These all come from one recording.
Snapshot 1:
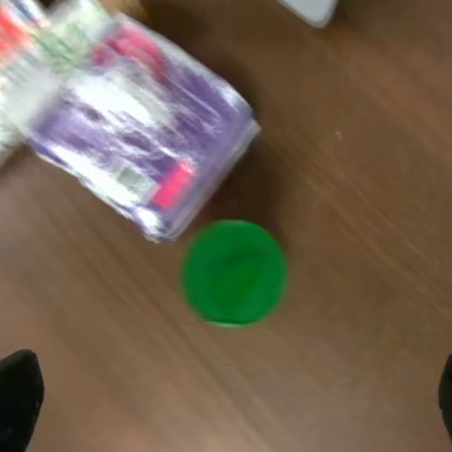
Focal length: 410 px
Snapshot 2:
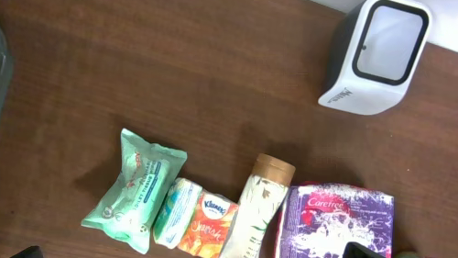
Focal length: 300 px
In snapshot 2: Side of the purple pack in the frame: right.
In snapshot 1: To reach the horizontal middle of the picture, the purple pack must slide right.
